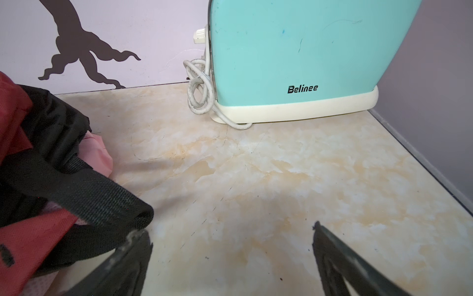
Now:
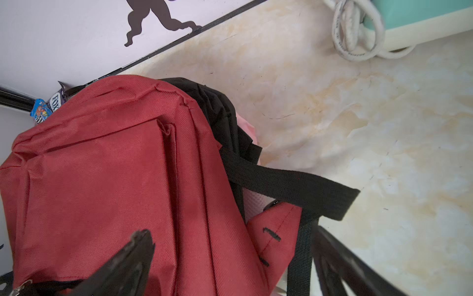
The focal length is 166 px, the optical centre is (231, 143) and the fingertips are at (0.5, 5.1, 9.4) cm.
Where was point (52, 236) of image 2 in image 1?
out of view
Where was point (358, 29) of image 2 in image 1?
[212, 102]
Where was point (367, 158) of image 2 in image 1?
[205, 202]
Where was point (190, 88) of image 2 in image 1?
[36, 92]
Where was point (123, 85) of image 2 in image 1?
out of view
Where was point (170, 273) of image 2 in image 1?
out of view
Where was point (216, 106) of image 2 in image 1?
[54, 112]
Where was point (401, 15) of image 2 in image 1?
[237, 99]
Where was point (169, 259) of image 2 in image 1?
out of view
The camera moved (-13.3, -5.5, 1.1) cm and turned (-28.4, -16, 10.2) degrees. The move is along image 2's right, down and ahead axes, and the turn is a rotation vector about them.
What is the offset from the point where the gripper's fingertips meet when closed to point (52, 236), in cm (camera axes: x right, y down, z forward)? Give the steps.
Same point in image 1: out of view, so can't triangulate
Depth ≈ 21.1 cm
Right of the camera ≈ -22.8 cm
Down from the camera ≈ 11.1 cm
Offset = (right, down, depth) − fingertips = (-22.8, 11.1, 21.1) − (0.5, 5.1, 9.4) = (-23.3, 6.0, 11.7) cm
Between the fingers? no
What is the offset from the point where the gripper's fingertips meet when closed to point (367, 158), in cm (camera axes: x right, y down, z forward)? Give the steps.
Same point in image 1: (205, 202)
Lens distortion: small
With the camera's turn undone = (205, 202) rotated by (28.4, 16, -10.2) degrees = (256, 116)
Parallax in x = 256 − 367 = -111 px
Pixels from centre = 256 − 231 = 25 px
Depth = (focal length × move right − pixels from centre × move ahead) / parallax = (166 × (-13.3) − 25 × 1.1) / (-111) = (-2207.8 − 27.5) / (-111) = -2235.3 / (-111) = 20.1 cm
Right of the camera = (x − centre x) × depth / focal length = (367 − 231) × 20.1 / 166 = 16.5 cm
Down from the camera = (y − centre y) × depth / focal length = (158 − 143) × 20.1 / 166 = 1.8 cm
Offset = (right, down, depth) − fingertips = (16.5, 1.8, 20.1) − (0.5, 5.1, 9.4) = (16.0, -3.3, 10.7) cm
Between the fingers? no
